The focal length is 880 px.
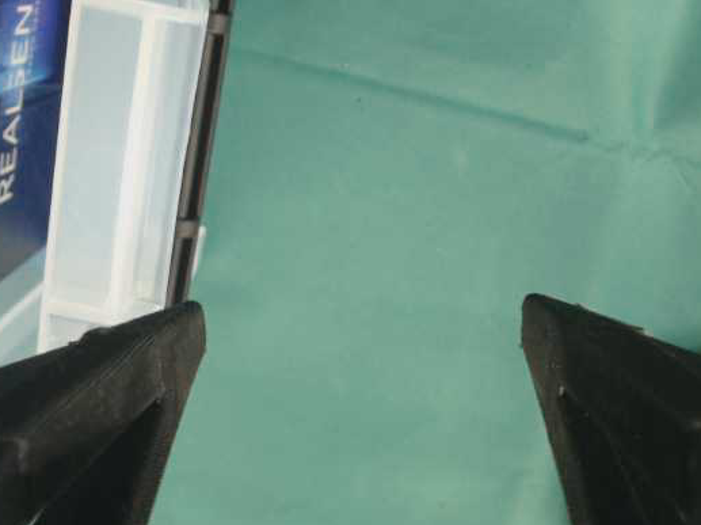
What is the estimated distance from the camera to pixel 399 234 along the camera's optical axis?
364mm

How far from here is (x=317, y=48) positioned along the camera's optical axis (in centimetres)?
34.2

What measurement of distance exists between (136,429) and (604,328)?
0.233 feet

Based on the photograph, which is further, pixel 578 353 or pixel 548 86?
pixel 548 86

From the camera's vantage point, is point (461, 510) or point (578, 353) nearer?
point (578, 353)

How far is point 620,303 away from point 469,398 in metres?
0.076

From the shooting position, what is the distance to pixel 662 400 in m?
0.098

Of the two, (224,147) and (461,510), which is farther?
(461,510)

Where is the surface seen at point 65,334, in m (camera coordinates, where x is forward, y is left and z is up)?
(0.204, 0.066, -0.017)

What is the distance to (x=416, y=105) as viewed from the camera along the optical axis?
0.347 metres

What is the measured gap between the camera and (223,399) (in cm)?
39.2

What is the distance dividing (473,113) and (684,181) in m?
0.089

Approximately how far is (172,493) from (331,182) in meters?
0.166

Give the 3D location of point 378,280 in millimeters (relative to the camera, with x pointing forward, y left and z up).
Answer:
(371, -12, -7)

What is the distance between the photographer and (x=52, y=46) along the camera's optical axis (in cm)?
29.2

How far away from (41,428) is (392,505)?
0.327 metres

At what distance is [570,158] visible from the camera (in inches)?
13.81

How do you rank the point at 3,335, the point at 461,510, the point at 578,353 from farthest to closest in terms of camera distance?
the point at 461,510
the point at 3,335
the point at 578,353

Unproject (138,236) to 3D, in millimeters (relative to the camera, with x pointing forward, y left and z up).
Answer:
(200, 48, 6)

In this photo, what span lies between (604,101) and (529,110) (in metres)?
0.029

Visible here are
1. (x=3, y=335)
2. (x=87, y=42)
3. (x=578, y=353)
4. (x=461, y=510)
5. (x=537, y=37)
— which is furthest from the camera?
(x=461, y=510)

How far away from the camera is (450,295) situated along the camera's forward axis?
372 millimetres

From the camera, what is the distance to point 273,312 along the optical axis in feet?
1.240
